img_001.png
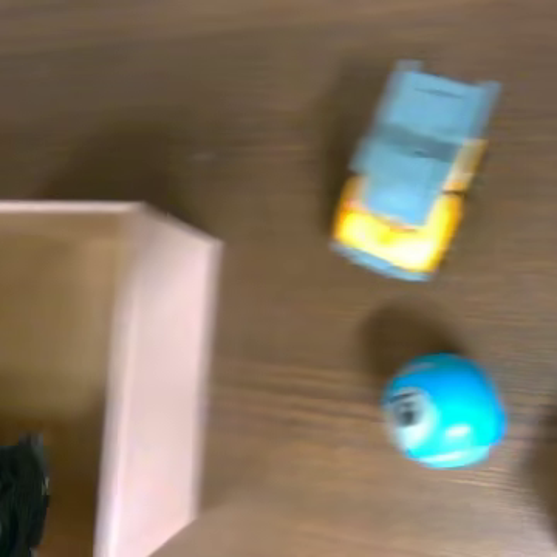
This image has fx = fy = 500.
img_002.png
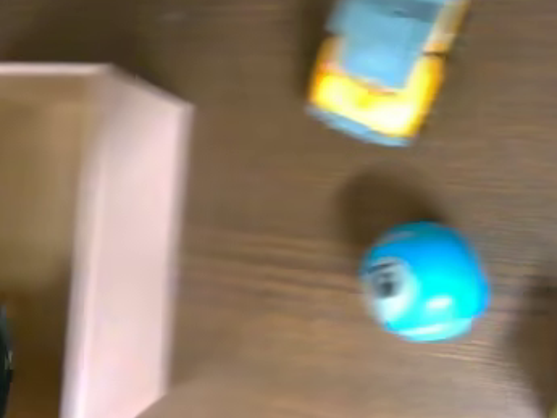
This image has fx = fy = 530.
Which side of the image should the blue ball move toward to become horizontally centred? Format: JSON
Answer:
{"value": "left"}
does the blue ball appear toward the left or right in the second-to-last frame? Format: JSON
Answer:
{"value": "right"}
